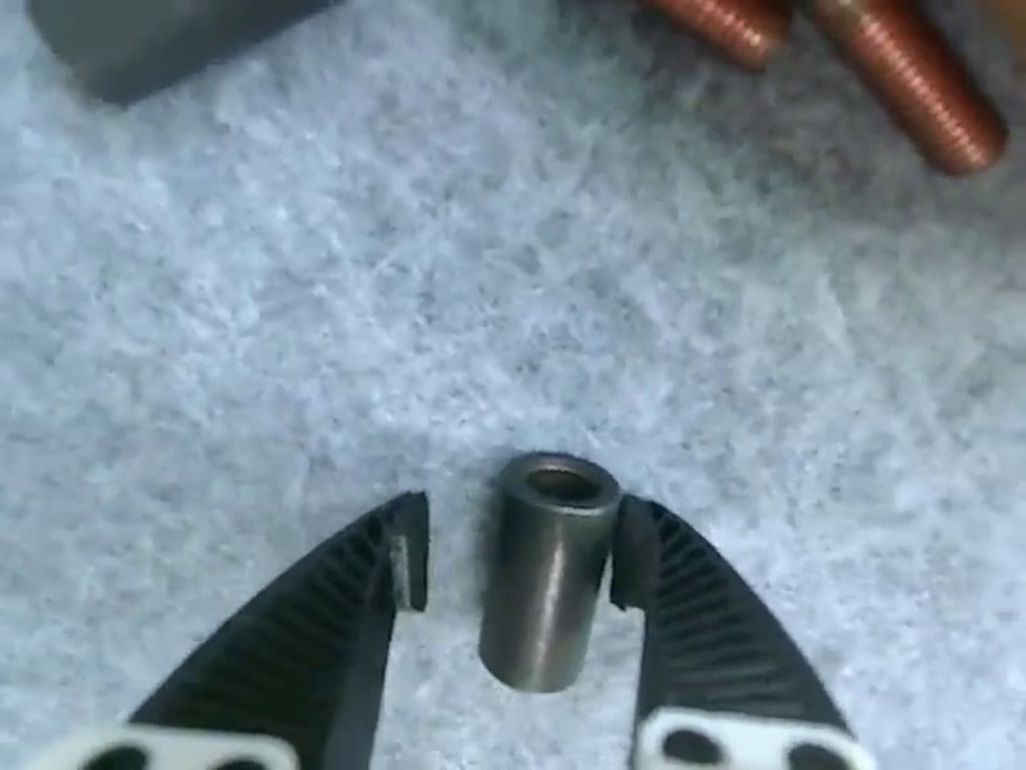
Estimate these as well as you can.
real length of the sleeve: 0.038 m
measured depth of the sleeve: 0.109 m
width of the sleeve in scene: 0.019 m
